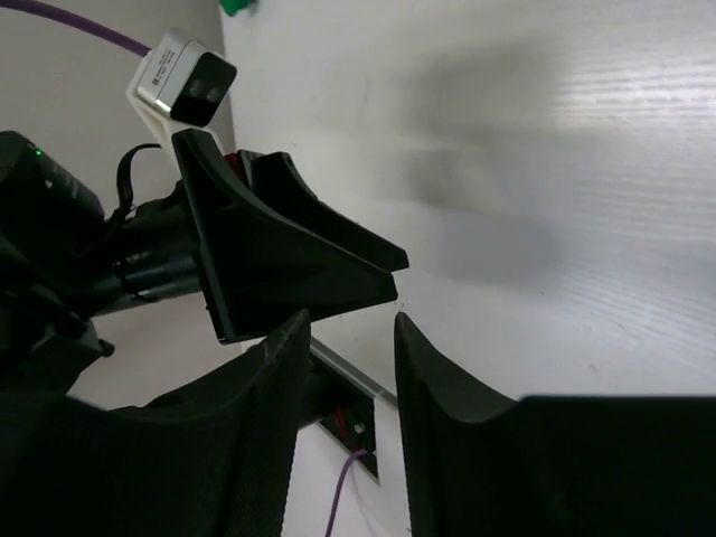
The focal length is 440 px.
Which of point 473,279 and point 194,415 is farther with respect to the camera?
point 473,279

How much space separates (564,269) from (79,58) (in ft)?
2.069

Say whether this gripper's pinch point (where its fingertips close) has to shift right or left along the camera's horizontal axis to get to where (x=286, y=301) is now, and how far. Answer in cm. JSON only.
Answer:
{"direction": "left", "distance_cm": 3.4}

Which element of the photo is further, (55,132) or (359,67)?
(55,132)

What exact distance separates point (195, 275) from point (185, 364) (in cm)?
56.6

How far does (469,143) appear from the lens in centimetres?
31.1

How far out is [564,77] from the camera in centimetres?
24.8

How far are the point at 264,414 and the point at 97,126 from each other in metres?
0.648

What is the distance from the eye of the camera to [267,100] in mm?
541

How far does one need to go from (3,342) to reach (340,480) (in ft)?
1.484

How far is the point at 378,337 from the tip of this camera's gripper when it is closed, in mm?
316

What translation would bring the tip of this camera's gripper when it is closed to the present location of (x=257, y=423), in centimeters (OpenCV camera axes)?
(-1.5, 1.0, -6.8)

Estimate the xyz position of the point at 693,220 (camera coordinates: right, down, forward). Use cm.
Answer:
(16.0, -2.2, 21.4)

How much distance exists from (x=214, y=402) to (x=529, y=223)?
255 mm

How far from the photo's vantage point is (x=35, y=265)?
0.230 metres

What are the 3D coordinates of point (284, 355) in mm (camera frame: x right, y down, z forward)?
(-20, 22, 107)

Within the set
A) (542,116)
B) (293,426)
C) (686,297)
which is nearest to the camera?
(293,426)

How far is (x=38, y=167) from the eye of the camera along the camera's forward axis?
211mm

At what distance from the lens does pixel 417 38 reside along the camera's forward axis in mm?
328

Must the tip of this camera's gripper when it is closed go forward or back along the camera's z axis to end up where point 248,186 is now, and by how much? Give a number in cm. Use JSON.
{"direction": "forward", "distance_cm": 12.2}

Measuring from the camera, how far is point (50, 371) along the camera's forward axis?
0.840 ft

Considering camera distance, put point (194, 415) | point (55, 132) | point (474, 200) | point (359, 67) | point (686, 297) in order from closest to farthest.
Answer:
point (194, 415)
point (686, 297)
point (474, 200)
point (359, 67)
point (55, 132)

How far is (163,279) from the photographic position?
25.4 centimetres

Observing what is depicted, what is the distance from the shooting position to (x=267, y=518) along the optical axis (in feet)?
0.294

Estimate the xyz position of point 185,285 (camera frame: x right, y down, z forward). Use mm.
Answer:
(-108, 12, 258)

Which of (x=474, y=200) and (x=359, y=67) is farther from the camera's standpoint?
(x=359, y=67)

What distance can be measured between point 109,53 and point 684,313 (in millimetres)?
689
